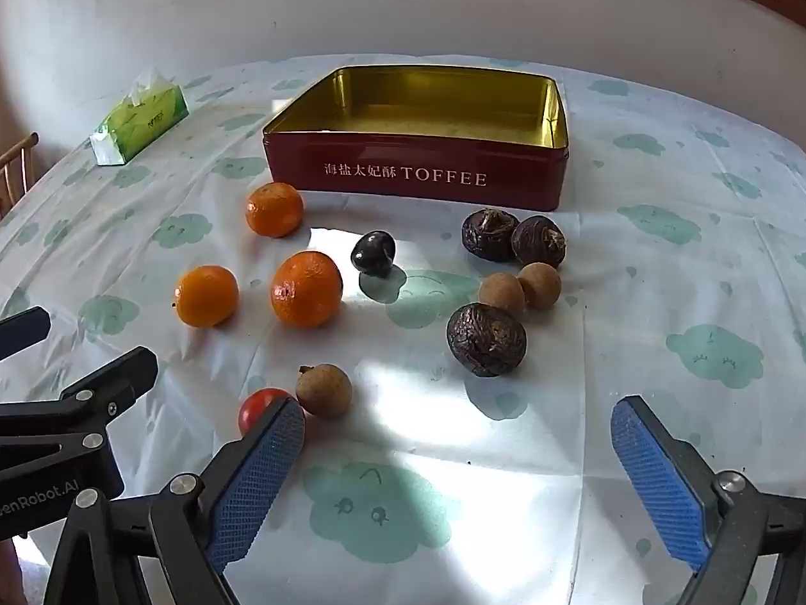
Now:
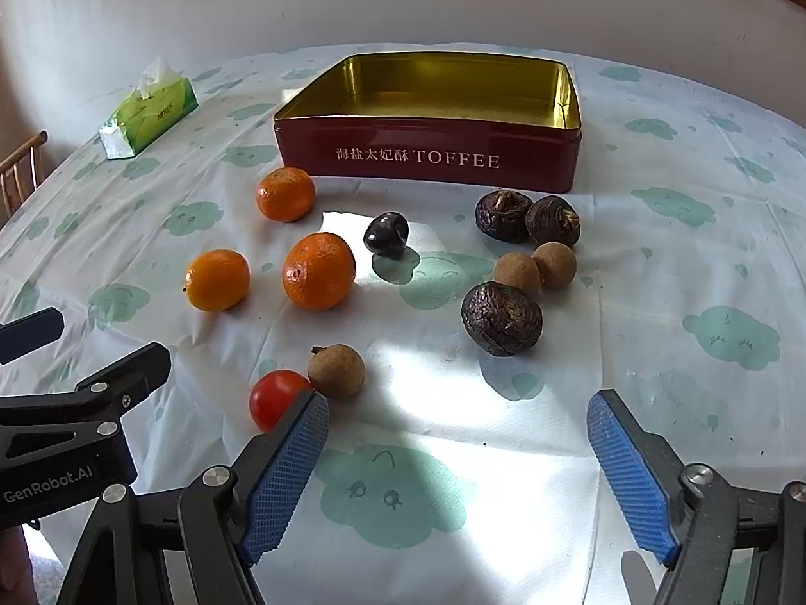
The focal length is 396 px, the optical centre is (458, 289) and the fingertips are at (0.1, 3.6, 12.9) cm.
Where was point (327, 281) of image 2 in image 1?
[314, 301]
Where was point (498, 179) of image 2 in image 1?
[485, 197]
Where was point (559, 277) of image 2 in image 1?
[544, 298]
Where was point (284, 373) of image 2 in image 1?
[273, 391]
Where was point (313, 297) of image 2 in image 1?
[301, 316]
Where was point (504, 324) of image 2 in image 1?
[489, 346]
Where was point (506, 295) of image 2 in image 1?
[491, 316]
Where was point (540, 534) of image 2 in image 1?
[524, 550]
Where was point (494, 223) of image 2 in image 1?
[480, 242]
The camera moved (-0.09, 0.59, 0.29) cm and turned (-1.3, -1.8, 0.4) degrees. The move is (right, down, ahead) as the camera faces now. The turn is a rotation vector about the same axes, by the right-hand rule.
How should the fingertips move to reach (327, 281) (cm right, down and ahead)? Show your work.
In image 1: (314, 301)
Lens distortion: small
With the camera's turn undone = (314, 301) rotated by (1.3, 1.8, -0.4) degrees = (328, 293)
Shift in y = 293 - 281 = 12 px
Pixels from centre = 293 - 289 = 4 px
Depth = (focal length × move down - pixels from centre × move ahead) / shift = (396 × 0.59 - 4 × 0.29) / 12 = (233.64 - 1.16) / 12 = 232.48 / 12 = 19.4 cm
Right of the camera ≈ -6.7 cm
Down from the camera ≈ -0.4 cm
Offset = (right, down, depth) - fingertips = (-6.7, -0.4, 19.4) - (0.1, 3.6, 12.9) = (-6.8, -4.0, 6.5) cm
If I closed now, would that point be between the fingertips? no
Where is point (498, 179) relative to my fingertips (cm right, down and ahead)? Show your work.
In image 1: (485, 197)
Lens distortion: small
With the camera's turn undone = (485, 197) rotated by (1.3, 1.8, -0.4) degrees = (497, 187)
Shift in y = 187 - 179 = 8 px, too small to triangulate
Estimated depth ≈ 27.0 cm
Right of the camera ≈ 2.8 cm
Down from the camera ≈ -7.7 cm
Offset = (right, down, depth) - fingertips = (2.8, -7.7, 27.0) - (0.1, 3.6, 12.9) = (2.7, -11.3, 14.1) cm
If I closed now, would that point be between the fingertips? no
